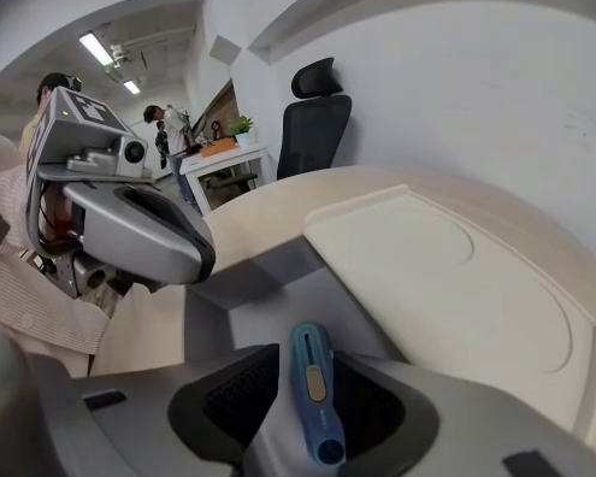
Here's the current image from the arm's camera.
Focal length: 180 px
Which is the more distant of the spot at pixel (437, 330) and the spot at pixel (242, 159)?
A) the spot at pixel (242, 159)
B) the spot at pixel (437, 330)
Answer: A)
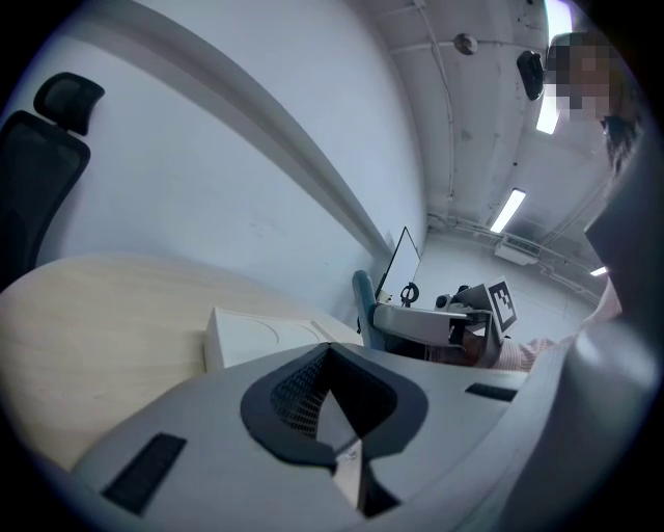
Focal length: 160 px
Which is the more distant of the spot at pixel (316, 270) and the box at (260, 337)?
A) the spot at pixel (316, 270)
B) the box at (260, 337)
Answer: A)
